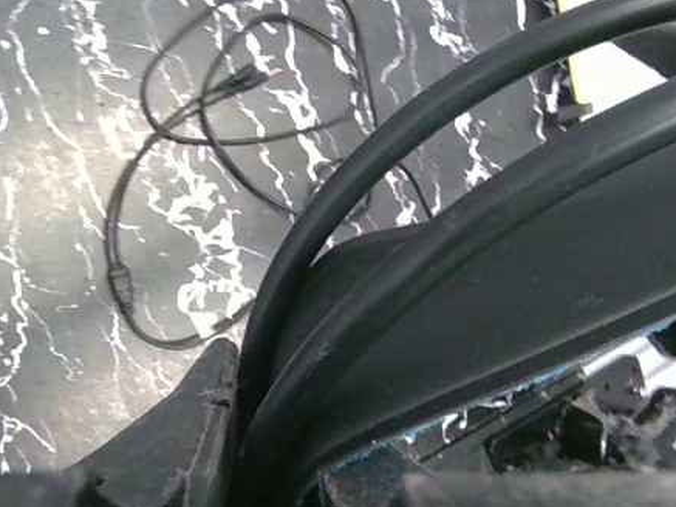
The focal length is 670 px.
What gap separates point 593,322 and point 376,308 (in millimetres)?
25

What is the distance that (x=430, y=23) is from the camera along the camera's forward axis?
0.587 m

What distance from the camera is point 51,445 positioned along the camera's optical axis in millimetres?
436

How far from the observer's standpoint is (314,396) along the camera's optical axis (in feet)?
0.289

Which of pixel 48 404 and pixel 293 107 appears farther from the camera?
pixel 293 107

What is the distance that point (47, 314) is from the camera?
43.5 cm

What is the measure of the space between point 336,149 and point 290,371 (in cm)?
46.4

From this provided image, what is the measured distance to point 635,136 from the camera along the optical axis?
81 mm

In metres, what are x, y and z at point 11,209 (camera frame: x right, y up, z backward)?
(-0.217, 0.030, -0.425)

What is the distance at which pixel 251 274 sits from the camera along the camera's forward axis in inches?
19.95

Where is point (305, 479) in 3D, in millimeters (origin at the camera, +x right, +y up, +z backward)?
(-4, -25, -73)

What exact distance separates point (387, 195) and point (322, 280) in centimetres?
45.8

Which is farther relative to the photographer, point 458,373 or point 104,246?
point 104,246

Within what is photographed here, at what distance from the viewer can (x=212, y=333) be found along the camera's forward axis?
1.615 ft

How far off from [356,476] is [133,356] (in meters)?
0.418

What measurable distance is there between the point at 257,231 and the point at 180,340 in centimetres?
10.2

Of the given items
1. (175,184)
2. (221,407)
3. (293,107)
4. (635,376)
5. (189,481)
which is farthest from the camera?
(635,376)

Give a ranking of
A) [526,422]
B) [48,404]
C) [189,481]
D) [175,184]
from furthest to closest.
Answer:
[526,422] → [175,184] → [48,404] → [189,481]

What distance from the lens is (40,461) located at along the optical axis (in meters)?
0.433

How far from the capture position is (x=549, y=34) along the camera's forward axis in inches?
3.87

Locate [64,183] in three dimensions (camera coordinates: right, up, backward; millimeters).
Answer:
(-187, 48, -441)

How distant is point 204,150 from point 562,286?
434mm

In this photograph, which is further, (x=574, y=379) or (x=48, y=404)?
(x=574, y=379)
